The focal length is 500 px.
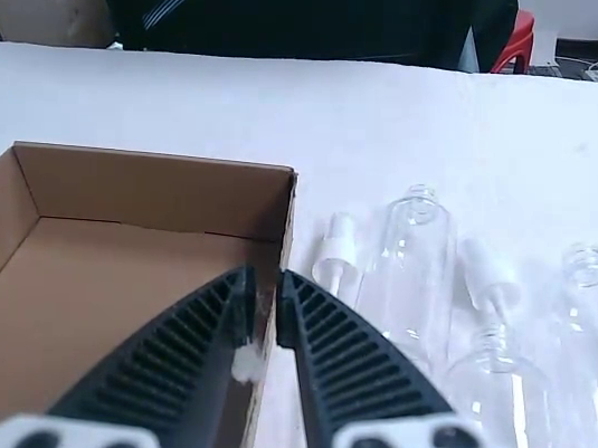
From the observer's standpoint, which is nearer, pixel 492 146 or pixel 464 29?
pixel 492 146

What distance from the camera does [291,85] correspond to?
1.400 feet

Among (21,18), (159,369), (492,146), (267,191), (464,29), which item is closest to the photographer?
(159,369)

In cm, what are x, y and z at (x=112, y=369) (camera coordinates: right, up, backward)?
(-3.5, -2.7, -9.5)

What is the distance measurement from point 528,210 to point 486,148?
6.7 cm

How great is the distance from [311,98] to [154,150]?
135 millimetres

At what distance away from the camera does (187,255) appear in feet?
0.920

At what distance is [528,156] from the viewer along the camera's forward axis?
35.7cm

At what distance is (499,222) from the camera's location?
0.307 meters

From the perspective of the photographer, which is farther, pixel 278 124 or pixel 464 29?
pixel 464 29

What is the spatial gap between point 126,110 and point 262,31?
0.269 metres

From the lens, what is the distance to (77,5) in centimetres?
137.8

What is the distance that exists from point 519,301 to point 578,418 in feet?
0.203

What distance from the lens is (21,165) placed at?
10.70 inches

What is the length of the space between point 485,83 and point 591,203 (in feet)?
0.512

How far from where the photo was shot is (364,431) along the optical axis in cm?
8.0

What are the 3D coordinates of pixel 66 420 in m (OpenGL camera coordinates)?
(-0.036, -0.031, -0.079)

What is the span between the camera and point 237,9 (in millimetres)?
583

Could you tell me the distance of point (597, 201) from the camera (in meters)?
0.324

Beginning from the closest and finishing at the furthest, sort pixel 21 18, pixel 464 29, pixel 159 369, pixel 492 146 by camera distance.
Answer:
pixel 159 369, pixel 492 146, pixel 464 29, pixel 21 18

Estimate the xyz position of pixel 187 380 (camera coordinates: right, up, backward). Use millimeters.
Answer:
(-21, -30, -96)

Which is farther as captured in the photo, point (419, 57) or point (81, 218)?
point (419, 57)

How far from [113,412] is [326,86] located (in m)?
0.375
